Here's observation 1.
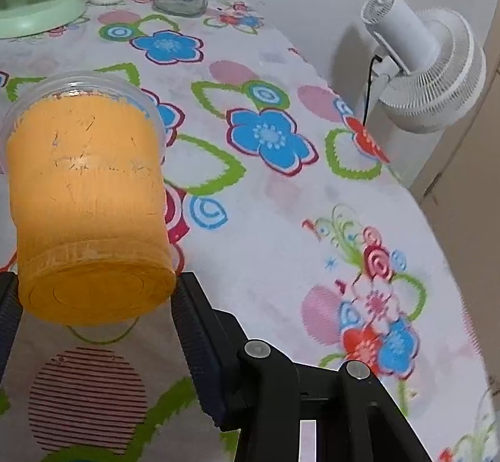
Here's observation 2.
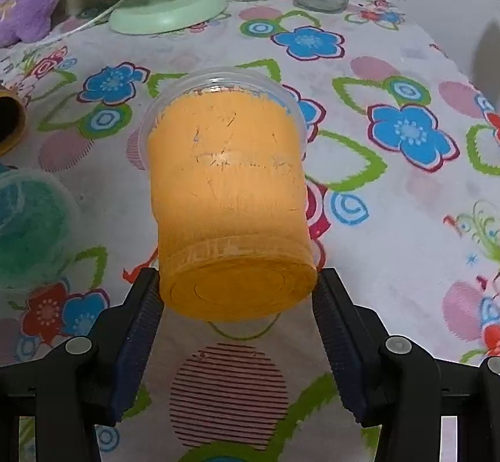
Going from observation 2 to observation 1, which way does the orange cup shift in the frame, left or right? Left.
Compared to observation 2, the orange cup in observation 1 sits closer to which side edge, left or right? Left.
